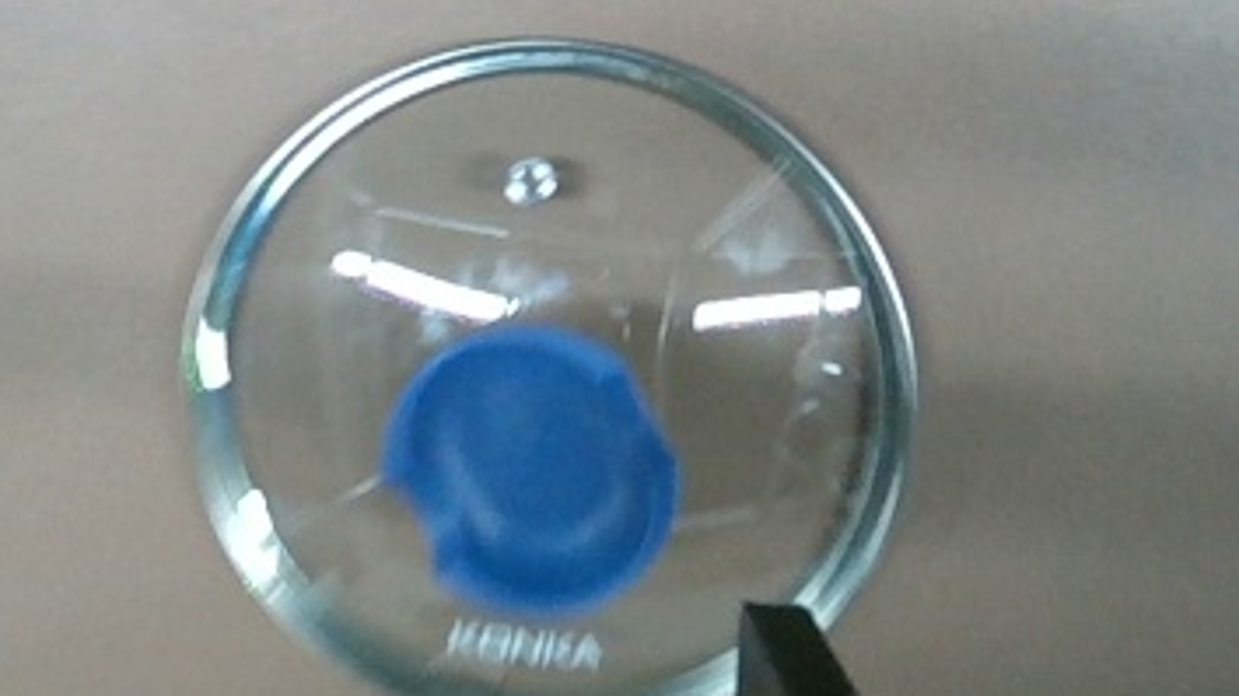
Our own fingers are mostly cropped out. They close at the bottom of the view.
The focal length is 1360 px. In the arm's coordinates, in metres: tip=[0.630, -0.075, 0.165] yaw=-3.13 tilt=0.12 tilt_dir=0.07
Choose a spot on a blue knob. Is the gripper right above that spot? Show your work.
Blue knob: pixel (526, 449)
Where the gripper would land: (442, 414)
Error right in the image ≈ 0.017 m
Error up in the image ≈ -0.006 m
Image right, in the arm's axes = (cos(yaw), sin(yaw)) = (cos(-3.13), sin(-3.13)) = (-1.000, -0.012)
Image up, in the arm's axes = (-sin(yaw), cos(yaw)) = (0.012, -1.000)
Move = error right × image right + error up × image up = 0.017 × (-1.000, -0.012) + (-0.006) × (0.012, -1.000) = (-0.017, 0.006) m
Goal = tip + move = (0.630, -0.075) + (-0.017, 0.006) = (0.613, -0.069) m
Distance to move = √((-0.017)² + 0.006²) = 0.018 m
Lined up (within 0.02 m)? 0.018 < 0.02, so yes
